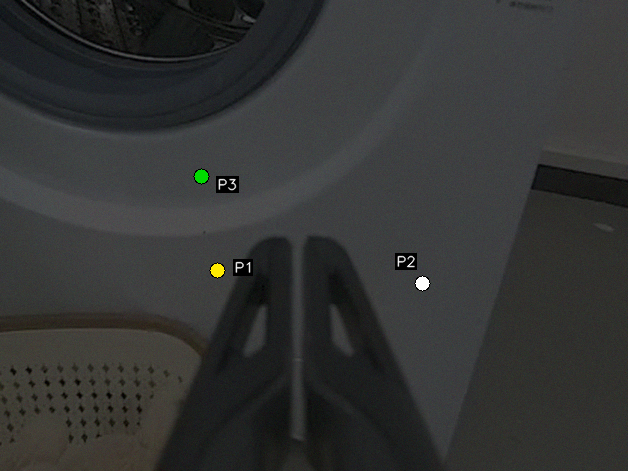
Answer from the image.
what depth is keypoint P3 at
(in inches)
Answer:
20.6 inches
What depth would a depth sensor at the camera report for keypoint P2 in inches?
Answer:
20.3 inches
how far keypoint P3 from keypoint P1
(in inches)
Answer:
2.9 inches
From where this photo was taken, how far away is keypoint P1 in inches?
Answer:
21.7 inches
